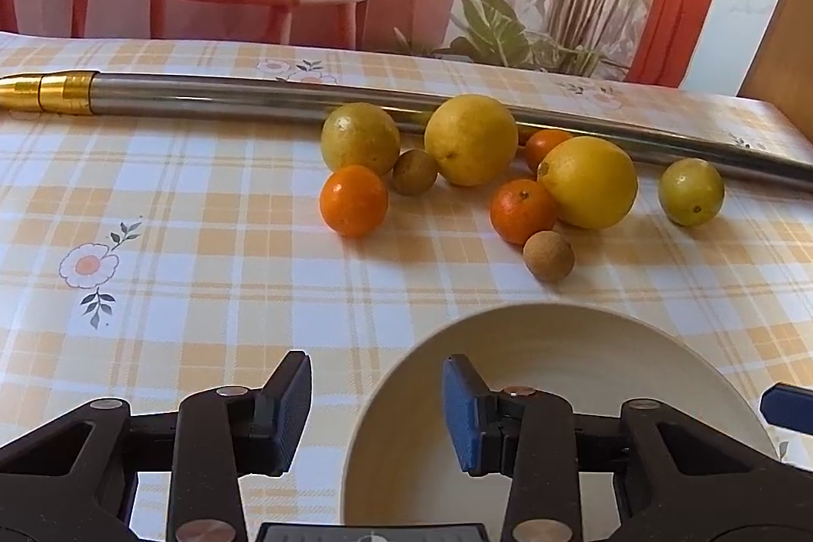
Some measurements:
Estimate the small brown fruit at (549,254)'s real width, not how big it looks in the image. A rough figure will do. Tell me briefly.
Around 29 millimetres across.
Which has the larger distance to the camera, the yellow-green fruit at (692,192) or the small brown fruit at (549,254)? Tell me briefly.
It would be the yellow-green fruit.
